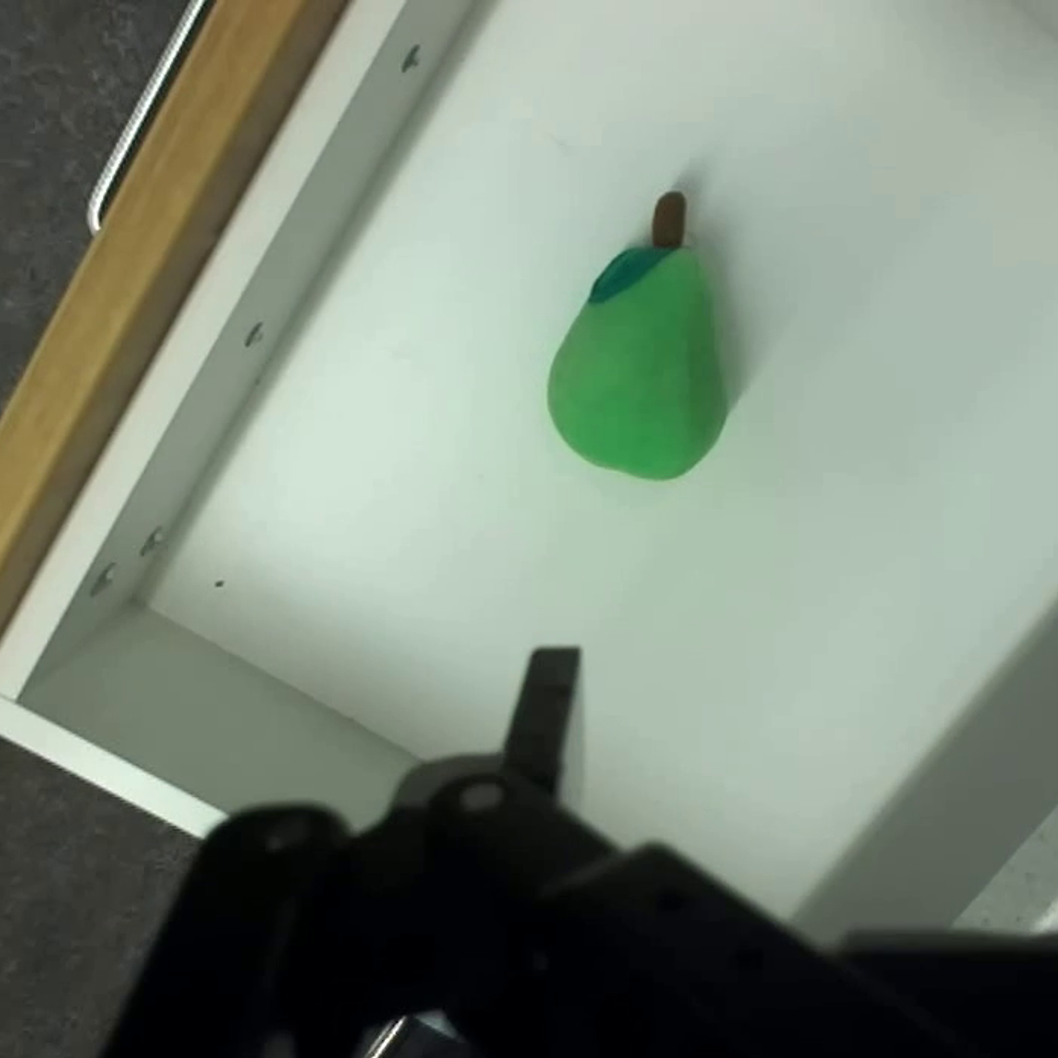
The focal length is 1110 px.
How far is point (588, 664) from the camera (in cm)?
46.4
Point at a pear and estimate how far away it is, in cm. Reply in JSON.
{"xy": [635, 388], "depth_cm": 39.8}
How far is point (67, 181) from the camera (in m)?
1.086
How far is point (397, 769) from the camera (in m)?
0.458
